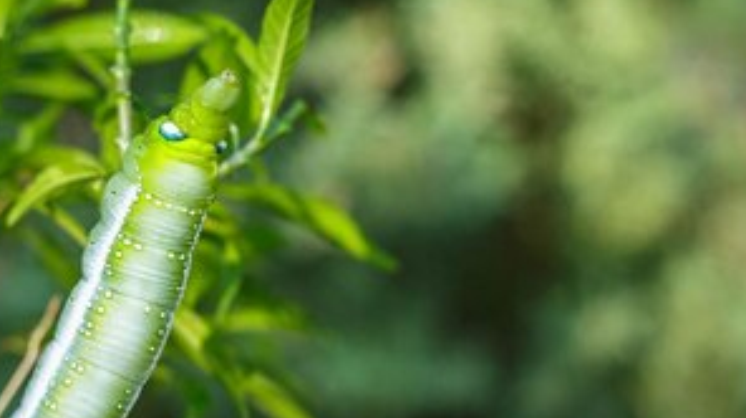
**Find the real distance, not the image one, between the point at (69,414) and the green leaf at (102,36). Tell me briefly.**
Roughly 6.4 cm.

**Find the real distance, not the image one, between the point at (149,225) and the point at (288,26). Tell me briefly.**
Roughly 3.0 cm.

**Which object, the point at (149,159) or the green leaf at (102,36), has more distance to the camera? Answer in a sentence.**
The more distant is the green leaf at (102,36).

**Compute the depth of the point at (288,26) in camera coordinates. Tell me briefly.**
Roughly 25.5 cm.

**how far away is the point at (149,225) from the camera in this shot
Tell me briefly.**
Estimated at 24.2 cm.

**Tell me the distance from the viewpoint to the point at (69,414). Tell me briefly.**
24.4 cm or so.

